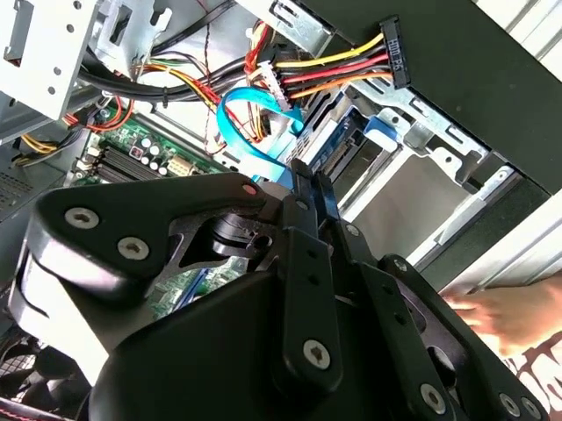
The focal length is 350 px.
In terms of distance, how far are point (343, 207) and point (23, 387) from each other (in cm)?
32.9

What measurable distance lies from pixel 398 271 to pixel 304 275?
1.90 inches

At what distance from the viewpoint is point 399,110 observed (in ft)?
0.543

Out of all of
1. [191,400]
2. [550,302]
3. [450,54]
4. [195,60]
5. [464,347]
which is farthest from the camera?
[550,302]

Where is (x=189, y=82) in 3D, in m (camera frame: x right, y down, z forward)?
(-0.065, -0.091, 0.248)

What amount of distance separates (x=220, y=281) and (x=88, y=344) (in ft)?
1.150

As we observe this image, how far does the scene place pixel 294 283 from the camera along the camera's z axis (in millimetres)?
80

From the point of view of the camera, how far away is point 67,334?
0.069 m

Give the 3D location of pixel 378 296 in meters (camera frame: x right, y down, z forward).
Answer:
(0.026, 0.023, 0.091)

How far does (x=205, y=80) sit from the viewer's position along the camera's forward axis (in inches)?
10.21

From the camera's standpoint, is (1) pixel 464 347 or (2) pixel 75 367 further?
(2) pixel 75 367

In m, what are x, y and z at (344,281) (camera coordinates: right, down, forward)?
(0.020, 0.022, 0.106)

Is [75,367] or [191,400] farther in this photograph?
[75,367]

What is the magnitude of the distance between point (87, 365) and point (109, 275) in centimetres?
1.8

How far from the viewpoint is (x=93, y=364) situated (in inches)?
2.51

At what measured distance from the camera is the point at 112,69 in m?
0.252

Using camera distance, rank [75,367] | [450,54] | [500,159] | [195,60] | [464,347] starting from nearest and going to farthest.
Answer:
[464,347]
[450,54]
[500,159]
[195,60]
[75,367]

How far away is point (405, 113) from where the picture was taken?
167mm

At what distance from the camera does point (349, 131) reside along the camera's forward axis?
17.7 cm

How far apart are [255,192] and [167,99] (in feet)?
0.587

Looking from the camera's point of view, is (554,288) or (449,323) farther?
(554,288)

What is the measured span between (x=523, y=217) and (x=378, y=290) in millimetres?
126

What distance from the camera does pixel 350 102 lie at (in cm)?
18.3
